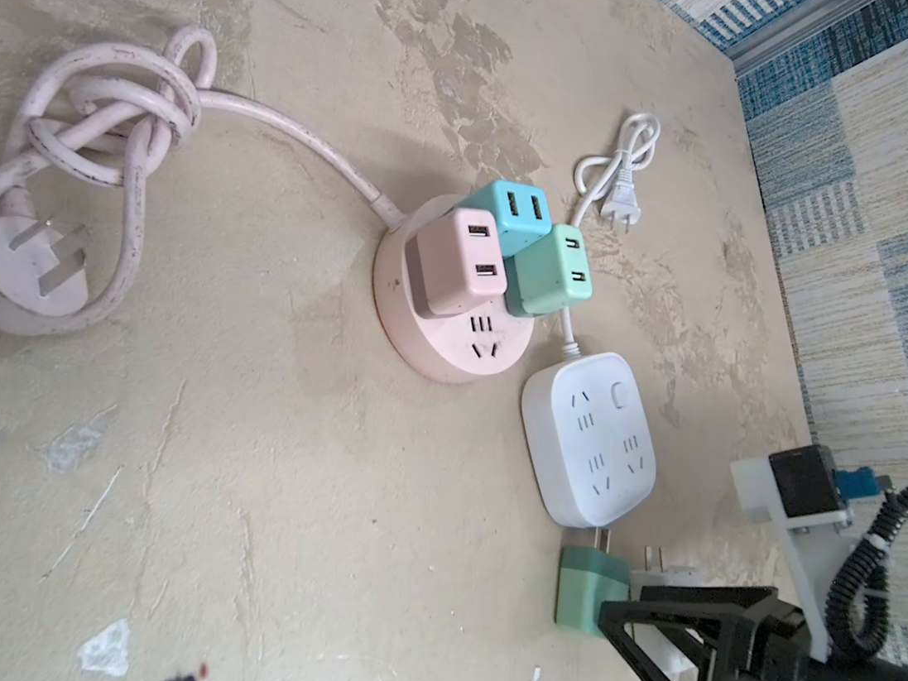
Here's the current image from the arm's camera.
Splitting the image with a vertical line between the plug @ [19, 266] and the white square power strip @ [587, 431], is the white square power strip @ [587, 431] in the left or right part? Right.
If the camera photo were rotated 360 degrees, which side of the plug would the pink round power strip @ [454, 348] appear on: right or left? Right.
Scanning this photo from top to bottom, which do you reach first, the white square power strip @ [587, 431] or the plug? The plug.
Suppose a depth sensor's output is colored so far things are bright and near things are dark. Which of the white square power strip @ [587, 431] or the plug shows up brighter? The white square power strip.
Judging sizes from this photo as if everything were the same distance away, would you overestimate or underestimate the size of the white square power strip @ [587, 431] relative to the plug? Underestimate.
